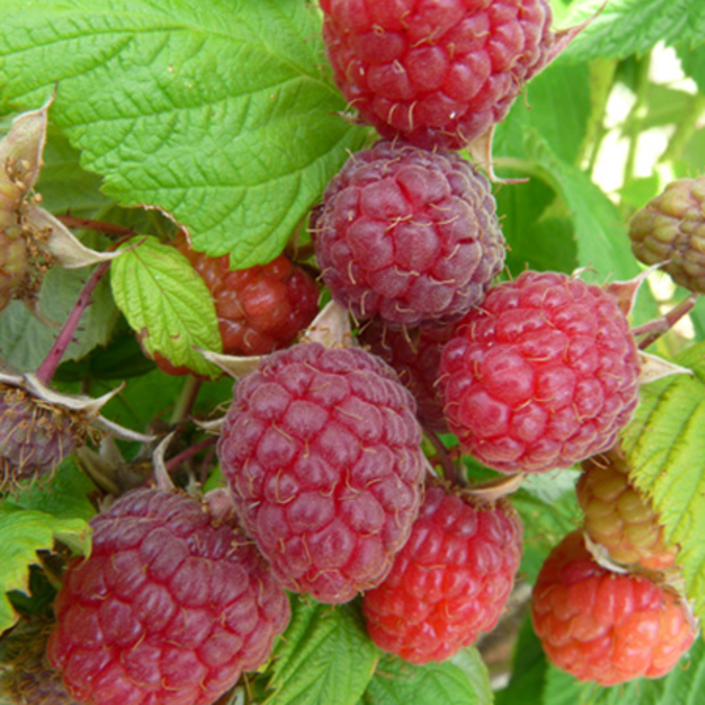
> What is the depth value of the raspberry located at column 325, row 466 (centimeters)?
Around 11.1 cm.
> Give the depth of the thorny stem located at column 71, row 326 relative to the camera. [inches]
Around 4.8 in.
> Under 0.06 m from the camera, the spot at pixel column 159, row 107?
No.
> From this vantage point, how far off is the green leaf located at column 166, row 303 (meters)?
Around 0.124 m.
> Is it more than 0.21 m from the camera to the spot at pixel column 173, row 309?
No.
